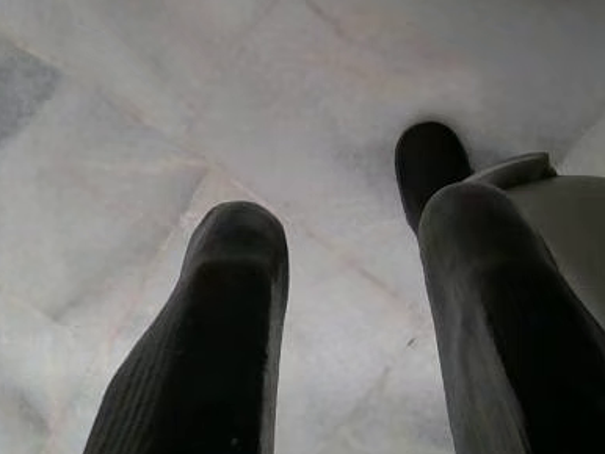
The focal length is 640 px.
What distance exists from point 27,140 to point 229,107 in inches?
8.47

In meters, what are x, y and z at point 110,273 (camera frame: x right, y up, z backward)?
(-0.201, -0.048, -0.675)

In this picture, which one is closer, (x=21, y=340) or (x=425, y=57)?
(x=425, y=57)

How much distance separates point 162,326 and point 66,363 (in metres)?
0.676

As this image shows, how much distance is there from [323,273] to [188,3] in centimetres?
29.6

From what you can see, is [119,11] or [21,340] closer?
[119,11]

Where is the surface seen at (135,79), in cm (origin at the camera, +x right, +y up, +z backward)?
(-16.5, 14.7, -62.9)

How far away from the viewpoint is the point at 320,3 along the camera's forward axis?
59.6 cm

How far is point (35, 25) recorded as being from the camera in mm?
631

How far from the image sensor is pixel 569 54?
1.906 feet

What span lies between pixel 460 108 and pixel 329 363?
28.9 centimetres

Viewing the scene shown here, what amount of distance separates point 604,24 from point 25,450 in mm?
752

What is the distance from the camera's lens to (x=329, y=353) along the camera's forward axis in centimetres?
66.6

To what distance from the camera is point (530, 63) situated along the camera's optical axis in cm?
58.6

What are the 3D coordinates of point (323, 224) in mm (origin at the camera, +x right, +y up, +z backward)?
(21, 3, -640)

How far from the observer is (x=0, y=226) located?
26.75 inches

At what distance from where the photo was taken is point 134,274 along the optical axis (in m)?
0.672

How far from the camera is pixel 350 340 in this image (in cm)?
66.1

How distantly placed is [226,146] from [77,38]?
0.183 metres

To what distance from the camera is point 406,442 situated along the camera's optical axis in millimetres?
679

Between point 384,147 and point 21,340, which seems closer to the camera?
point 384,147
